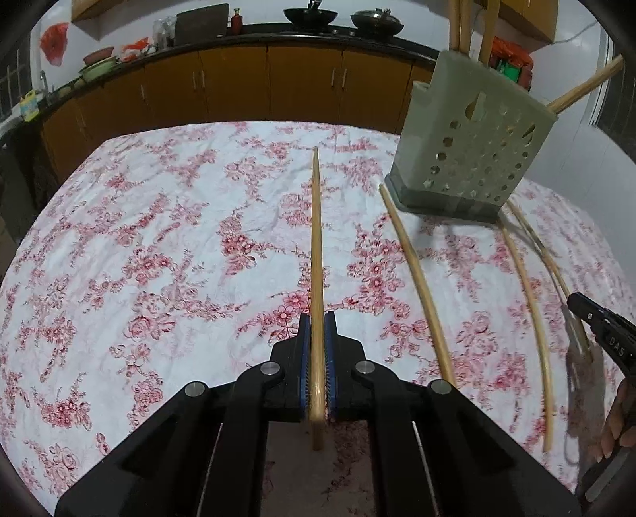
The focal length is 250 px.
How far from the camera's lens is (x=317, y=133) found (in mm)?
290

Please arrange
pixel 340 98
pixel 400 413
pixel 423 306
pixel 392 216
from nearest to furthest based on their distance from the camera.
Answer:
pixel 400 413 < pixel 423 306 < pixel 392 216 < pixel 340 98

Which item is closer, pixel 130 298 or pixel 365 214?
pixel 130 298

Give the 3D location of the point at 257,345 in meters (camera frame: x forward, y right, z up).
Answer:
(0.124, -0.032, -0.047)

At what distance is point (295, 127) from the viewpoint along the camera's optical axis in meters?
0.296

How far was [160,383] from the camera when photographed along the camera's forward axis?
101 mm

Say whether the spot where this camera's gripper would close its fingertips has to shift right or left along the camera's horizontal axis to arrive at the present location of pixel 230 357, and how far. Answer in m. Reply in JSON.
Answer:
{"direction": "left", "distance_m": 0.046}

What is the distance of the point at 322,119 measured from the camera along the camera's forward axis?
1238 mm

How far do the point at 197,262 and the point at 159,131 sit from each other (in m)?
0.290

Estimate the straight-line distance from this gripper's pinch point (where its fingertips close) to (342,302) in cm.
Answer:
2.4

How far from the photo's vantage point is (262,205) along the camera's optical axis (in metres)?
0.192

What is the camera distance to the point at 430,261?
6.83 inches

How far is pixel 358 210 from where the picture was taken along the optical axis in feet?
0.657

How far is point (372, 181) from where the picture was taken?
231 millimetres

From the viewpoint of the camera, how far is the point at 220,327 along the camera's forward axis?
0.128 m

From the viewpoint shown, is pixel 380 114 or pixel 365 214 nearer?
pixel 365 214

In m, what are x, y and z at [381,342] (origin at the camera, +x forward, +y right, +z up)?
(0.132, 0.037, -0.048)

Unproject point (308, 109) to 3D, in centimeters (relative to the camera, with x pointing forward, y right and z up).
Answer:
(118.8, -4.8, 82.4)

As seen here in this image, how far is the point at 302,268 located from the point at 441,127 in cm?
14.3

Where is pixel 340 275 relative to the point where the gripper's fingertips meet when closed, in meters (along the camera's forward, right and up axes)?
(0.028, 0.015, 0.024)

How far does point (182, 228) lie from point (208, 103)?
137.3 centimetres

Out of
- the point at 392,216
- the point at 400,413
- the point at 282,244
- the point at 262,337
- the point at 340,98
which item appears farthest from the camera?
the point at 340,98

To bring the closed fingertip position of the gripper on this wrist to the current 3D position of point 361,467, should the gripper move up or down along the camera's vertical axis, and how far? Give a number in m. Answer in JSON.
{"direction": "down", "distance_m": 0.069}

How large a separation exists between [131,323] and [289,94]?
4.444 ft

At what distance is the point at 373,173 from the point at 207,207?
0.165 metres

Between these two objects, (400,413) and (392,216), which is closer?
(400,413)

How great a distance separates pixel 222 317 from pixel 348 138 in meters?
0.261
